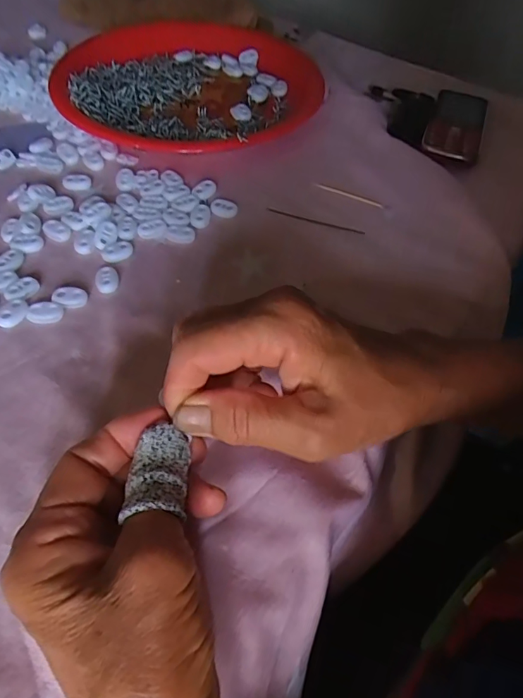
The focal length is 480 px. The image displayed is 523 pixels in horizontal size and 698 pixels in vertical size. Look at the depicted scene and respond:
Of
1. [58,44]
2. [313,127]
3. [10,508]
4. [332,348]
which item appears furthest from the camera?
[58,44]

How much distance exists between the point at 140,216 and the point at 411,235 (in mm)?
212

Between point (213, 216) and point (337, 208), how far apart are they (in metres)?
0.10

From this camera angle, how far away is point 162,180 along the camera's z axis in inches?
15.34

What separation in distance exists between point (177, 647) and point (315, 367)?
111 millimetres

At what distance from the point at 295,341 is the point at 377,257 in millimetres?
194

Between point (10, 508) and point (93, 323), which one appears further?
point (93, 323)

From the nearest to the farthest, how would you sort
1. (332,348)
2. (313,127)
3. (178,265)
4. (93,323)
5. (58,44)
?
(332,348)
(93,323)
(178,265)
(313,127)
(58,44)

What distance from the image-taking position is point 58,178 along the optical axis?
1.284ft

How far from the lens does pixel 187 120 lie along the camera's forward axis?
0.45m

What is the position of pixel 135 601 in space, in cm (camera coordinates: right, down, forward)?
(-4.1, 8.2, 15.5)

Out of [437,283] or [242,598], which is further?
[437,283]

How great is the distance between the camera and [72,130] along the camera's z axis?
41.5 centimetres

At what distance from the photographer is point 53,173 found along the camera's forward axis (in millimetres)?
395

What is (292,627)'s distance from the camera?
22.0 cm

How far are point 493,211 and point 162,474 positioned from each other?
350 millimetres

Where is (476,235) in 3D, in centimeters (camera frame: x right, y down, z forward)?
(16.8, -8.8, 37.2)

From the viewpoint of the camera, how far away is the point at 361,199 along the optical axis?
400mm

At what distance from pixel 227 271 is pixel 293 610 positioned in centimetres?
21.8

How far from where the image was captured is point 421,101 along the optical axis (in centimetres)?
47.4

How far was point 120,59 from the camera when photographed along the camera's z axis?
511mm

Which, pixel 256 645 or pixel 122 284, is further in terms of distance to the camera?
pixel 122 284

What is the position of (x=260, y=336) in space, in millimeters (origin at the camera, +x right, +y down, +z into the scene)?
(0, -5, 197)
